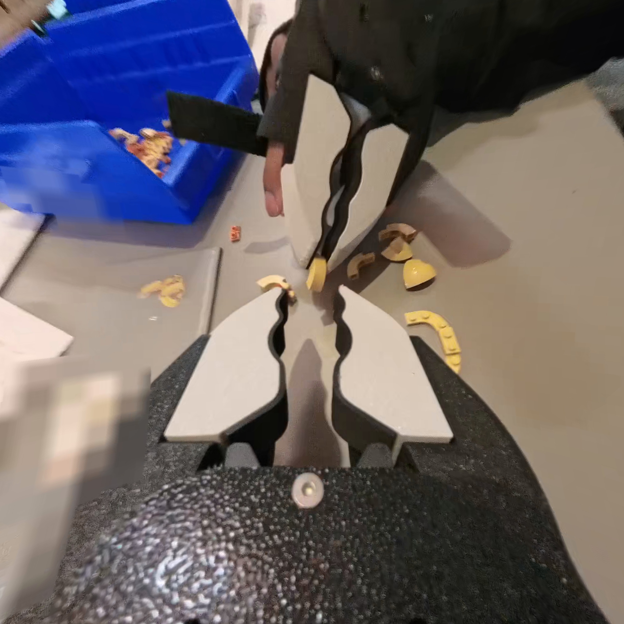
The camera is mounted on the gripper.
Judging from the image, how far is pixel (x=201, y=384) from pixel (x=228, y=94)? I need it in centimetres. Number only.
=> 29.9
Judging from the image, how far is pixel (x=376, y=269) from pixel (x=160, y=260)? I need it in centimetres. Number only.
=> 19.6
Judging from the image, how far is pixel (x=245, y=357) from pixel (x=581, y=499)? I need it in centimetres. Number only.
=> 16.8
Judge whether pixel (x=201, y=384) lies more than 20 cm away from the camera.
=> No.
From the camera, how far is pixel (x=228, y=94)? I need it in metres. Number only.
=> 0.256
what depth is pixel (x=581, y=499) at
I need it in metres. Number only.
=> 0.122
